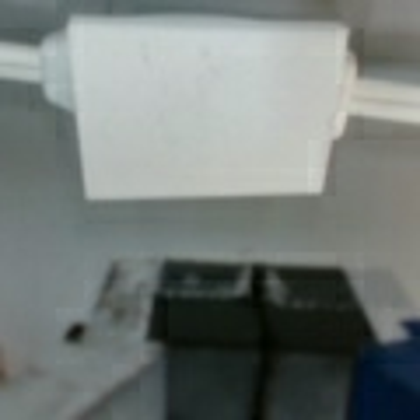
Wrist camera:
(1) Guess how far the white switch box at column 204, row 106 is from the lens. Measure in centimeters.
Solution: around 8.9 cm
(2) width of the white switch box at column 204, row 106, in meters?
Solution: around 0.030 m
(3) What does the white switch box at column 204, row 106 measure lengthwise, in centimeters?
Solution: around 5.3 cm
